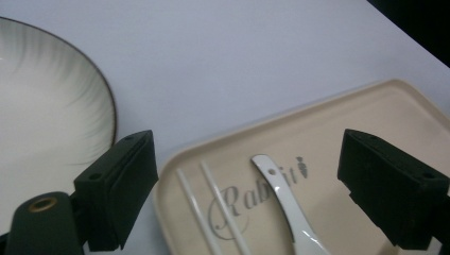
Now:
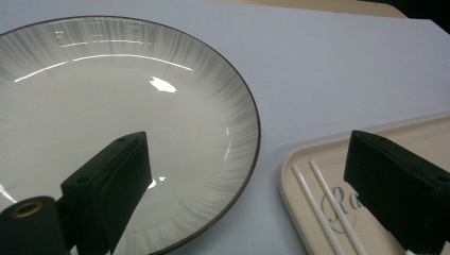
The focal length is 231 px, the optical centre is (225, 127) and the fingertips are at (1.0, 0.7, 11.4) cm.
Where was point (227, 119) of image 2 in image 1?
[88, 129]
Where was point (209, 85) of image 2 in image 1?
[71, 88]
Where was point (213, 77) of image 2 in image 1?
[75, 78]
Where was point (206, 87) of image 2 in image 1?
[67, 91]
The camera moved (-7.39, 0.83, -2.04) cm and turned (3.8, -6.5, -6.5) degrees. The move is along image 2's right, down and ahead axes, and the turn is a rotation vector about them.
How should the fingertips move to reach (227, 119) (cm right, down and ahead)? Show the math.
In image 1: (88, 129)
Lens distortion: small
With the camera's turn undone = (88, 129) rotated by (-3.8, 6.5, 6.5) degrees = (121, 131)
Parallax in x = 121 - 227 = -106 px
Pixels from centre = 121 - 225 = -104 px
Depth = (focal length × move right - pixels from centre × move ahead) / parallax = (231 × (-7.39) - (-104) × (-2.04)) / (-106) = (-1707.09 - 212.16) / (-106) = -1919.25 / (-106) = 18.1 cm
Right of the camera = (x - centre x) × depth / focal length = (227 - 225) × 18.1 / 231 = 0.2 cm
Down from the camera = (y - centre y) × depth / focal length = (119 - 127) × 18.1 / 231 = -0.6 cm
Offset = (right, down, depth) - fingertips = (0.2, -0.6, 18.1) - (1.0, 0.7, 11.4) = (-0.8, -1.3, 6.7) cm
Would closing now pinch that exact spot? no
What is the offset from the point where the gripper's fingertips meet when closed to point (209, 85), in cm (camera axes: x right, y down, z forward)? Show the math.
In image 1: (71, 88)
Lens distortion: small
With the camera's turn undone = (71, 88) rotated by (-3.8, 6.5, 6.5) degrees = (112, 91)
Parallax in x = 112 - 209 = -97 px
Pixels from centre = 112 - 225 = -113 px
Depth = (focal length × move right - pixels from centre × move ahead) / parallax = (231 × (-7.39) - (-113) × (-2.04)) / (-97) = (-1707.09 - 230.52) / (-97) = -1937.61 / (-97) = 20.0 cm
Right of the camera = (x - centre x) × depth / focal length = (209 - 225) × 20.0 / 231 = -1.4 cm
Down from the camera = (y - centre y) × depth / focal length = (85 - 127) × 20.0 / 231 = -3.6 cm
Offset = (right, down, depth) - fingertips = (-1.4, -3.6, 20.0) - (1.0, 0.7, 11.4) = (-2.4, -4.3, 8.6) cm
Would closing now pinch that exact spot? no
